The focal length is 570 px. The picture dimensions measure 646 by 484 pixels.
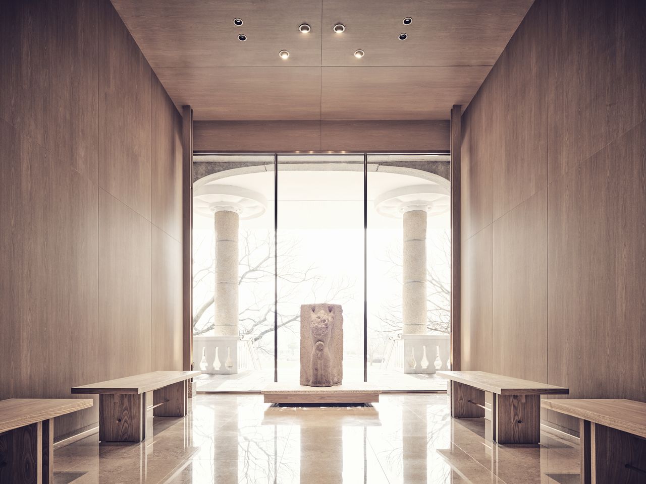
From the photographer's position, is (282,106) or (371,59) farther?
(282,106)

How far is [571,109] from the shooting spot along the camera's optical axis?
434 cm

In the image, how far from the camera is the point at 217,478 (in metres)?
3.26

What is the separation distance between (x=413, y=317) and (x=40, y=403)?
5574 mm

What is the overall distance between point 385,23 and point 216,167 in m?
3.47

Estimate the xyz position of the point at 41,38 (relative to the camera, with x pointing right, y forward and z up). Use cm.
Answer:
(-193, 388, 140)

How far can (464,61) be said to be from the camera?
20.7ft

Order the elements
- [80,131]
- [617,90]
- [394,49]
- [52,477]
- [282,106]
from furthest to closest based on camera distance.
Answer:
[282,106] > [394,49] > [80,131] > [617,90] > [52,477]

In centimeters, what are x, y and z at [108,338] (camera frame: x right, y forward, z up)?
(-188, 497, -85)

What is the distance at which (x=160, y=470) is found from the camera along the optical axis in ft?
11.4

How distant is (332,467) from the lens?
353cm

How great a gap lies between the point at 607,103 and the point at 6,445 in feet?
13.6

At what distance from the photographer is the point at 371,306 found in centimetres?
788

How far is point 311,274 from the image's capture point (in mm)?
8000

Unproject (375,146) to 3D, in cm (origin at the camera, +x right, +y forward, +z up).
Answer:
(75, 800, 134)

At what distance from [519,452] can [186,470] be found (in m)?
2.26

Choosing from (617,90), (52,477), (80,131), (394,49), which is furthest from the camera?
(394,49)

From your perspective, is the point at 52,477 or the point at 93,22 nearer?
the point at 52,477

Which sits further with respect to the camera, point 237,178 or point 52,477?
point 237,178

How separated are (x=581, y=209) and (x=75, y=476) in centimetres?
381

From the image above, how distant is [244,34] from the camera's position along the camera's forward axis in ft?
18.9

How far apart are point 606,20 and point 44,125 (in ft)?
12.8

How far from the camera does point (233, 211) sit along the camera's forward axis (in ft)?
26.5
